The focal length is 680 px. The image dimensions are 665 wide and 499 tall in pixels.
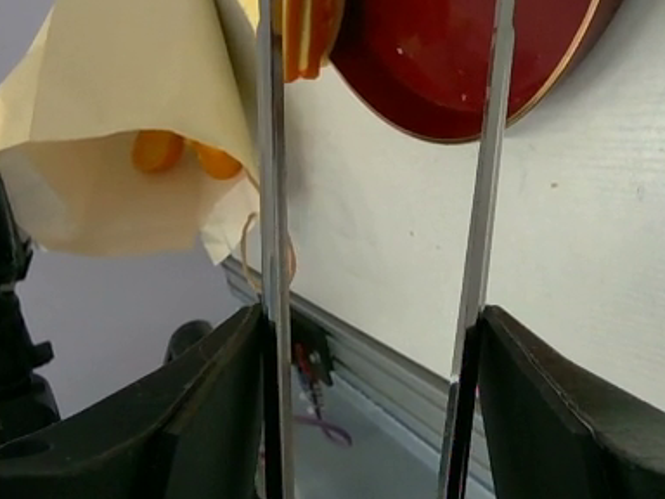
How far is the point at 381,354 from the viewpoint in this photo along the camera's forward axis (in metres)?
0.595

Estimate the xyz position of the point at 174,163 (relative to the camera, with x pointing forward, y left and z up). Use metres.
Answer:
(0.703, 0.161, 0.088)

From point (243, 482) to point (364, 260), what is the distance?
447mm

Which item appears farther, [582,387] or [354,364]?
[354,364]

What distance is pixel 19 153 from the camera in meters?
0.624

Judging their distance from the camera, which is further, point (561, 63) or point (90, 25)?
point (90, 25)

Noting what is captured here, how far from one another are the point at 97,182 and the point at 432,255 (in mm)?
374

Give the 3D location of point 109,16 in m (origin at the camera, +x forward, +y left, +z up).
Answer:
(0.585, 0.190, 0.199)

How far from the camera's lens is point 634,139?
0.858 feet

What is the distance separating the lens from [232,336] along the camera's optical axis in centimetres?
12.1

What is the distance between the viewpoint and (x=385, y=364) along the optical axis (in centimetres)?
59.8

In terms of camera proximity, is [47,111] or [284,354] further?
[47,111]

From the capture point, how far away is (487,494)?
1.613ft

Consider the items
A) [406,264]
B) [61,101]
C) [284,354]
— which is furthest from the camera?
[61,101]

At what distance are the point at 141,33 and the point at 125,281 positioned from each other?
51.6 cm

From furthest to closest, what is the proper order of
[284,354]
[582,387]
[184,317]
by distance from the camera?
[184,317] → [284,354] → [582,387]

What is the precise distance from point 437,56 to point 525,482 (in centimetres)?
29.1

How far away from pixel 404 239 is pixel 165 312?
2.156 ft

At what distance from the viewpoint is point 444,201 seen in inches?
16.24

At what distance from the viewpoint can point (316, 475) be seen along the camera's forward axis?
3.297 ft

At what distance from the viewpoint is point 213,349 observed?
0.376ft

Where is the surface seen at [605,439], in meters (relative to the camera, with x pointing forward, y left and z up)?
(0.078, -0.032, -0.022)

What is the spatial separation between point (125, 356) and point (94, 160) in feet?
1.456
